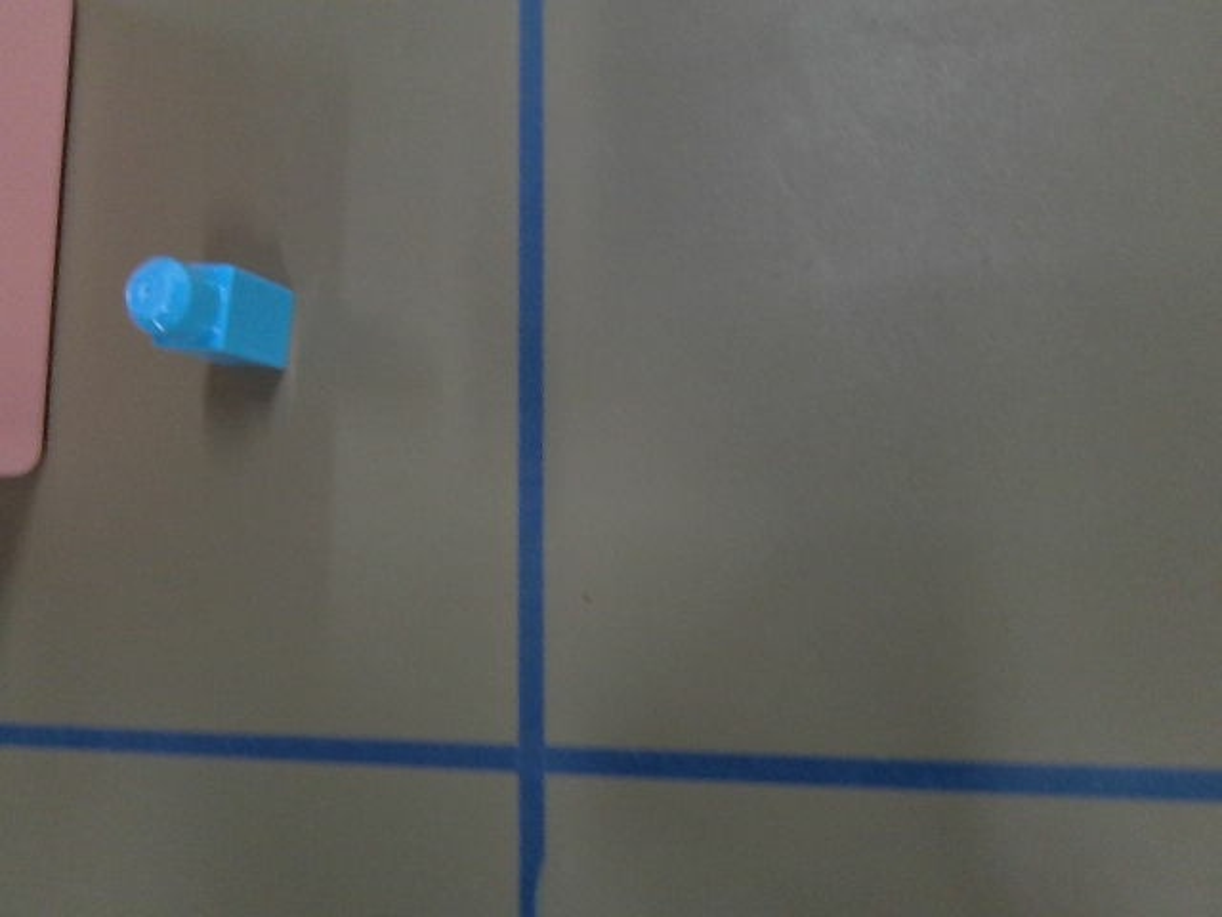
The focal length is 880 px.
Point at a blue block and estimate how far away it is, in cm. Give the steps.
Location: (218, 314)
Edge pixels: (126, 301), (291, 323)
Apparent span = √((291 - 126)² + (323 - 301)²) = 166 px
Physical span ≈ 6.1 cm
Distance from the camera = focal length · physical span / apparent span = 880 · 6.1 / 166 = 32.3 cm
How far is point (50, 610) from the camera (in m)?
0.371
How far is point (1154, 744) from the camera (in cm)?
26.5
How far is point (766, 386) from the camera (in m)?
0.302
